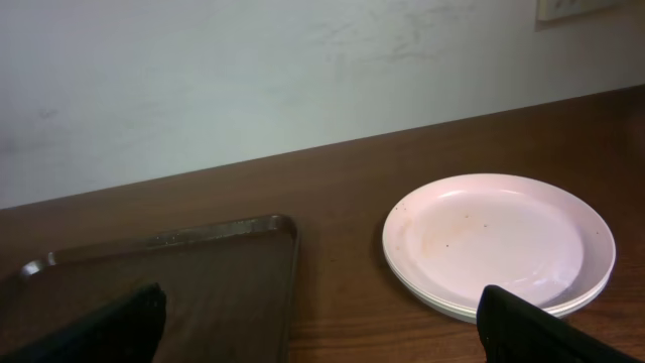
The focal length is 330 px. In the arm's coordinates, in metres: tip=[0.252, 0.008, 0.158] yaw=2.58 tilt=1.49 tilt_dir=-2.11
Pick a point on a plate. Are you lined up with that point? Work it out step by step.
Plate: at (482, 230)
Where the gripper would land if lowered straight down: below the picture
Gap right in the picture ≈ 0.131 m
Gap up in the picture ≈ 0.198 m
Picture right, in the arm's axes = (cos(yaw), sin(yaw)) = (cos(2.58), sin(2.58)) = (-0.846, 0.533)
Picture up, in the arm's axes = (-sin(yaw), cos(yaw)) = (-0.533, -0.846)
Move = gap right · picture right + gap up · picture up = 0.131 · (-0.846, 0.533) + 0.198 · (-0.533, -0.846) = (-0.216, -0.098) m
Goal = tip + move = (0.252, 0.008) + (-0.216, -0.098) = (0.036, -0.090) m
Distance to move = √((-0.216)² + (-0.098)²) = 0.237 m
Lined up (within 0.02 m)? 0.237 ≥ 0.02, so no
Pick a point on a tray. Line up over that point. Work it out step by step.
Tray: at (220, 266)
Where the gripper would land if lowered straight down: below the picture
Gap right in the picture ≈ -0.158 m
Gap up in the picture ≈ 0.218 m
Picture right, in the arm's axes = (cos(yaw), sin(yaw)) = (cos(2.58), sin(2.58)) = (-0.846, 0.533)
Picture up, in the arm's axes = (-sin(yaw), cos(yaw)) = (-0.533, -0.846)
Move = gap right · picture right + gap up · picture up = -0.158 · (-0.846, 0.533) + 0.218 · (-0.533, -0.846) = (0.017, -0.269) m
Goal = tip + move = (0.252, 0.008) + (0.017, -0.269) = (0.269, -0.261) m
Distance to move = √(0.017² + (-0.269)²) = 0.270 m
Lined up before moving (within 0.02 m)? 0.270 ≥ 0.02, so no
